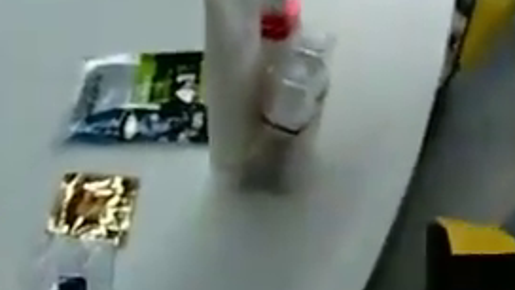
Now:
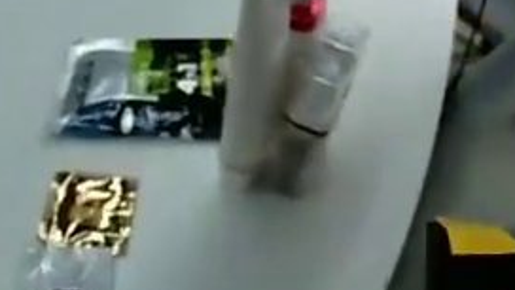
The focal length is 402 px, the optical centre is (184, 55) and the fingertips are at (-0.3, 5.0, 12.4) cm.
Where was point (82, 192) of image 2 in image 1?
[88, 190]
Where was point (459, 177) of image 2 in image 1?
[448, 176]
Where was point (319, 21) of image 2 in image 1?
[292, 30]
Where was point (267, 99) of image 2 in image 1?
[245, 103]
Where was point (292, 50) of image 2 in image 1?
[264, 57]
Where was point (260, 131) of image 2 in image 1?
[241, 133]
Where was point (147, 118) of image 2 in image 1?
[149, 125]
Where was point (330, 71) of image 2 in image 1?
[298, 74]
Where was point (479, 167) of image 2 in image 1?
[469, 167]
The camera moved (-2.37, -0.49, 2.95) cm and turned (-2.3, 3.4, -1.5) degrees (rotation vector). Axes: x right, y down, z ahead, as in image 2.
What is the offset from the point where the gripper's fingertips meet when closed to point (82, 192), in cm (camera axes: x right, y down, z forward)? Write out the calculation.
Match in image 1: (88, 190)
Lens distortion: significant, but it mostly cancels in the depth
With the camera's turn undone = (88, 190) rotated by (2.3, -3.4, 1.5) degrees = (60, 171)
Shift in x = 60 − 82 = -22 px
Pixels from centre = 60 − 184 = -124 px
Depth = (focal length × move right − pixels from centre × move ahead) / shift = (402 × (-2.37) − (-124) × 2.95) / (-22) = (-952.74 − (-365.8)) / (-22) = -586.94 / (-22) = 26.7 cm
Right of the camera ≈ -7.3 cm
Down from the camera ≈ 9.7 cm
From the fingertips = (right, down, depth) − fingertips = (-7.3, 9.7, 26.7) − (-0.3, 5.0, 12.4) = (-7.0, 4.7, 14.3) cm
Would the fingertips close on that exact spot? no
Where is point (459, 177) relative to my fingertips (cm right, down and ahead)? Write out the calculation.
Match in image 1: (448, 176)
Lens distortion: too large to triangulate
Depth by eye ≈ 25.7 cm
Right of the camera ≈ 22.0 cm
Down from the camera ≈ 9.7 cm
From the fingertips = (right, down, depth) − fingertips = (22.0, 9.7, 25.7) − (-0.3, 5.0, 12.4) = (22.3, 4.7, 13.3) cm
Would the fingertips close on that exact spot? no
